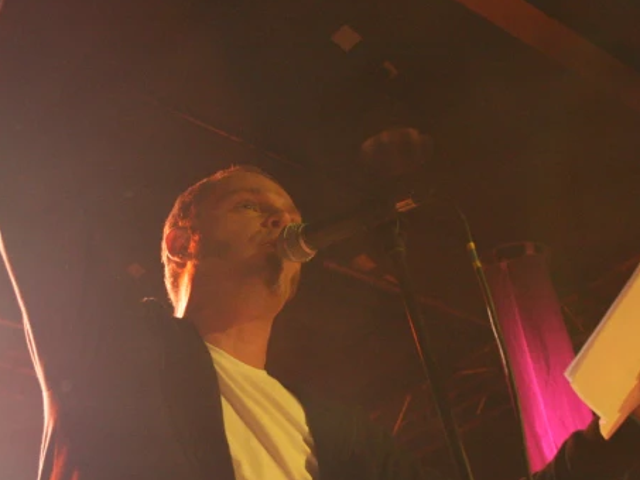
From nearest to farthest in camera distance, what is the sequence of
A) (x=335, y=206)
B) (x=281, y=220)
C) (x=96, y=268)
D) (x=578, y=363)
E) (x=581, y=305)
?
(x=578, y=363) < (x=96, y=268) < (x=281, y=220) < (x=335, y=206) < (x=581, y=305)

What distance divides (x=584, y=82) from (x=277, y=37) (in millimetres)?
1639

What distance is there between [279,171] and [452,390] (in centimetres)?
283

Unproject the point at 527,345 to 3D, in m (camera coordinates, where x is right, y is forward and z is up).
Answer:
(1.10, 4.43, -0.56)

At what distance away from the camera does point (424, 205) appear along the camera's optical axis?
55.5 inches

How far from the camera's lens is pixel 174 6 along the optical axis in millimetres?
3664

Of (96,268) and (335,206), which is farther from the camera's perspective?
(335,206)

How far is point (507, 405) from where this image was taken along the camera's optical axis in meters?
6.44

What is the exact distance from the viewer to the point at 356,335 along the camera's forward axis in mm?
6032

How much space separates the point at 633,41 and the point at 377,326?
2.64 metres

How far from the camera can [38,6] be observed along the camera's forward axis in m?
1.43

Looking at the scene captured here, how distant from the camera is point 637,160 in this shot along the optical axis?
490cm

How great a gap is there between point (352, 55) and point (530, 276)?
174 centimetres

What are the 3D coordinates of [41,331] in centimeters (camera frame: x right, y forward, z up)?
(-48, 137, -16)

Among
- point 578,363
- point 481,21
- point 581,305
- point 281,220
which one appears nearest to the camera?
point 578,363

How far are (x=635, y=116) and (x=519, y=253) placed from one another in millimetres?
1061

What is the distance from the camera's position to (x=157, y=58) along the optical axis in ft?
12.7

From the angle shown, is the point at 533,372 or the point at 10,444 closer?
the point at 533,372

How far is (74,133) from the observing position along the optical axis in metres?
1.39

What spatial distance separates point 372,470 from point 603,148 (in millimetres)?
3624

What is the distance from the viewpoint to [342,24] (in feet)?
12.8

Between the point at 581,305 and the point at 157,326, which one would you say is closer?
the point at 157,326

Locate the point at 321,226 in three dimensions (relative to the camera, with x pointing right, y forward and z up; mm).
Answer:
(2, 1497, 24)
